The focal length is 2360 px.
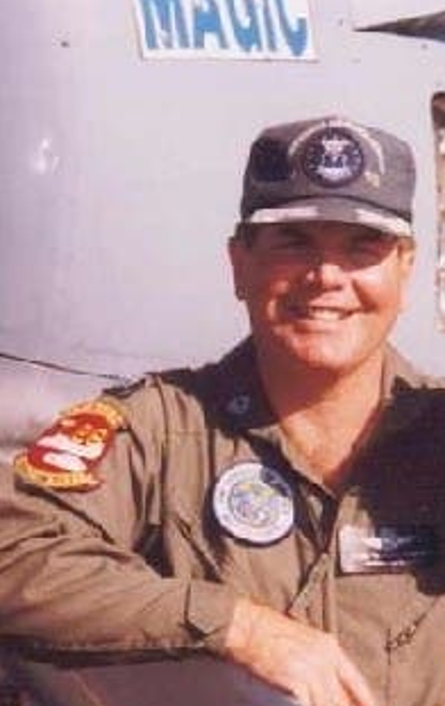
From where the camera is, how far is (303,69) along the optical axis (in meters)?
3.40

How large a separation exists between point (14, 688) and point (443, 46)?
1.26 meters

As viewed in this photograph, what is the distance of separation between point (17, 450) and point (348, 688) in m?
0.77

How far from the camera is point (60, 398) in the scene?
336 cm

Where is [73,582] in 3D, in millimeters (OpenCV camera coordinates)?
(-177, 273, 2813)

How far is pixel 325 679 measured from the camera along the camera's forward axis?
2.80 m

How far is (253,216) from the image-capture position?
3026 millimetres

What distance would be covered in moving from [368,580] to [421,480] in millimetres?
160

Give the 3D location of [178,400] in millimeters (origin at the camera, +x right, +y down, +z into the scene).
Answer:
(-57, 62, 3051)

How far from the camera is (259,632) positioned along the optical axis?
9.27ft

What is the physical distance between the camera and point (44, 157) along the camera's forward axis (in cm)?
329

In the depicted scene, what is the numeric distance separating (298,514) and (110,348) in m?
0.52

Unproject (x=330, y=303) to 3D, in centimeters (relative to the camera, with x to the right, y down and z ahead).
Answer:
(14, -6, 297)

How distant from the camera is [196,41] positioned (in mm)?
3332

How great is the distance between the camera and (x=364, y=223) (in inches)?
117

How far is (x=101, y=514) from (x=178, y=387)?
0.79ft

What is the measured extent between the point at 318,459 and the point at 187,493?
17 centimetres

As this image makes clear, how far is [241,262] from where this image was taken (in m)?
3.07
